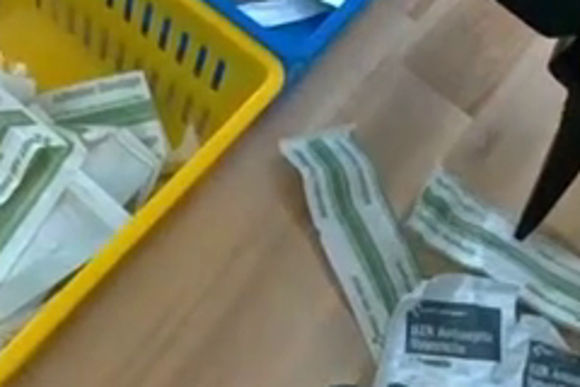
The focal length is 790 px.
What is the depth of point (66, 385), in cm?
24.2
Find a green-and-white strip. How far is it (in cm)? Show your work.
Pixel: (366, 247)
Edge pixels: (314, 135), (393, 309)
Apparent span = sqrt((393 - 314)**2 + (309 - 135)**2) = 191 px
True span ~ 7.1 cm
Depth = focal length * true span / apparent span = 790 * 7.1 / 191 = 29.4 cm
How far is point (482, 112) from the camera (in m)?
0.321
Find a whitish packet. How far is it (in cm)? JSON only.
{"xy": [554, 368], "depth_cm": 29.1}
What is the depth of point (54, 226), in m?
0.225
